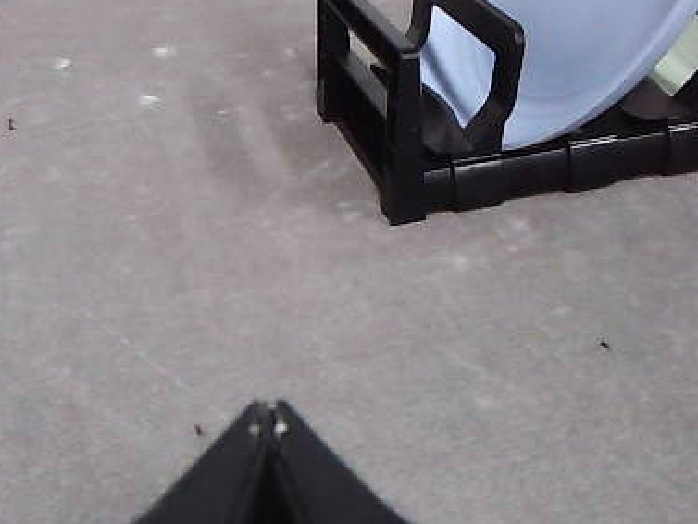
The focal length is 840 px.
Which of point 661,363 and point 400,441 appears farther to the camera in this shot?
point 661,363

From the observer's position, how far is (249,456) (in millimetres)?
108

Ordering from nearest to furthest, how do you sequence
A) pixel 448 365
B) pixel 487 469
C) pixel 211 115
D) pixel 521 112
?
pixel 487 469 → pixel 448 365 → pixel 521 112 → pixel 211 115

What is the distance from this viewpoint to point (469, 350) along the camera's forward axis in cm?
30.3

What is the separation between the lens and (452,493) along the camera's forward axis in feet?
0.83

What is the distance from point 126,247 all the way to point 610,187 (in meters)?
0.22

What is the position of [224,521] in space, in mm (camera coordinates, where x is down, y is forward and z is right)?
(28, 91, -13)

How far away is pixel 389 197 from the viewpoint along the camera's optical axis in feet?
1.21

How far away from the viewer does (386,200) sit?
375 millimetres

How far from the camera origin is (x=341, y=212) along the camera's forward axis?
0.38m

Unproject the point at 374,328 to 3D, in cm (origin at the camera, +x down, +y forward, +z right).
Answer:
(2.5, 31.2, 0.9)

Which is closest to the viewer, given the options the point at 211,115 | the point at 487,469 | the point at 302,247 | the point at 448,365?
the point at 487,469

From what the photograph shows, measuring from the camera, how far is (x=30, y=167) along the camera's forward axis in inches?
15.96

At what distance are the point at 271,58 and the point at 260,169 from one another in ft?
0.45

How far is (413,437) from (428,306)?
0.220 ft

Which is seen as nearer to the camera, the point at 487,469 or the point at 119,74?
the point at 487,469

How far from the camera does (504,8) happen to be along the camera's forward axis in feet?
1.40

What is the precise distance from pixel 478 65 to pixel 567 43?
5.8 cm

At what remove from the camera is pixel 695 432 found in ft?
0.90

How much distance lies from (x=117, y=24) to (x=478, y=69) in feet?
0.88

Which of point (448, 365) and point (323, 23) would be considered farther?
point (323, 23)

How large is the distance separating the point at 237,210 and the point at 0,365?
0.424ft

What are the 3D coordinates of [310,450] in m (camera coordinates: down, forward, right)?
(0.025, 0.111, -0.005)
